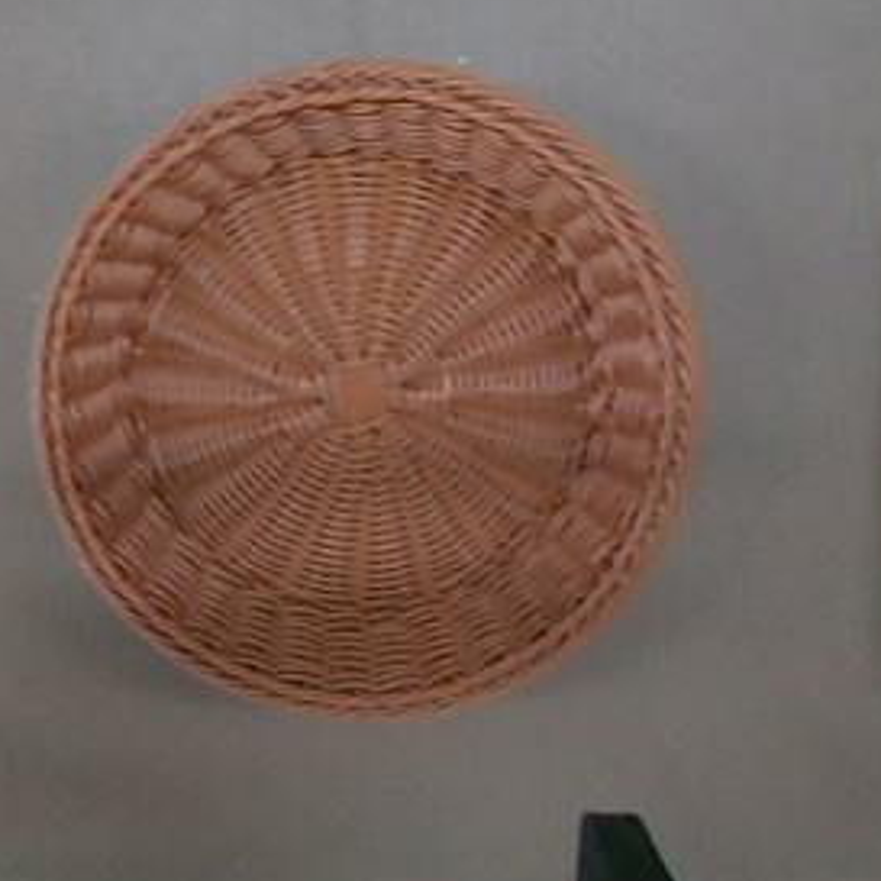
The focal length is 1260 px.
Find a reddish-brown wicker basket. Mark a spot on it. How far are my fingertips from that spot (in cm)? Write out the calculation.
Where the fingertips would meet: pixel (219, 831), depth ≈ 16.3 cm
Reddish-brown wicker basket: pixel (372, 334), depth ≈ 58.3 cm
Forward = object depth - fingertip depth = 58.3 - 16.3 = 42.0 cm
Right of the fingertips ≈ 4.0 cm
Down from the fingertips ≈ -9.7 cm
Straight-line distance = √(forward² + right² + down²) = √(42.0² + 4.0² + (-9.7)²) = 43.3 cm
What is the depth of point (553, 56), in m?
0.57
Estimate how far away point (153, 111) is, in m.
0.58
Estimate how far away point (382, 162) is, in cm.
56.7
